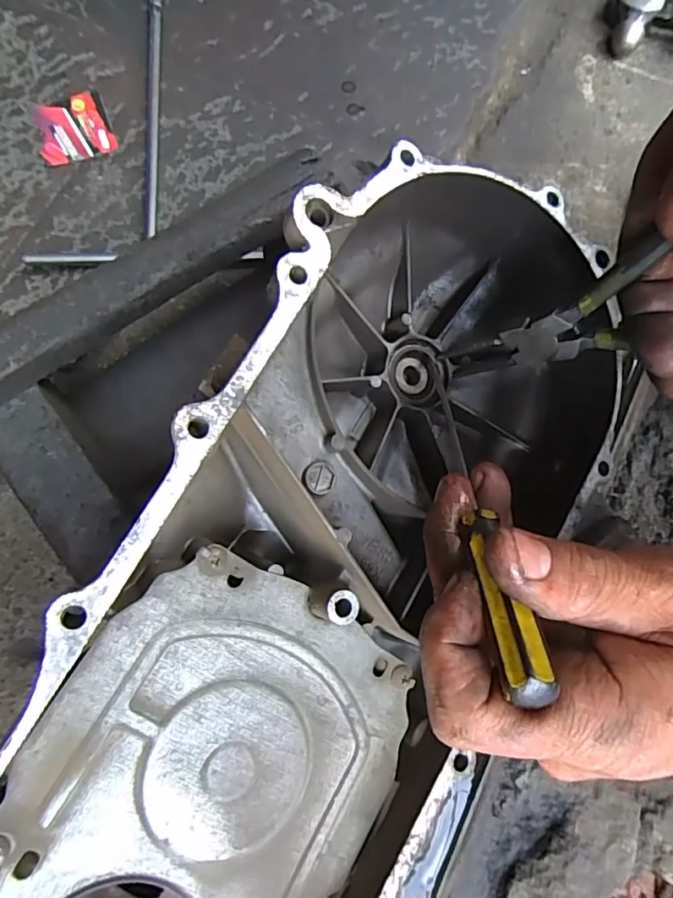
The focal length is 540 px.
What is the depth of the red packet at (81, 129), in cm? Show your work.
Endpoints: (40, 155), (115, 135)
Physical size ≈ 6.9 cm
Size in the image = √((115 - 40)² + (155 - 135)²) = 78 px
Depth = focal length · physical size / size in the image = 540 · 6.9 / 78 = 47.8 cm
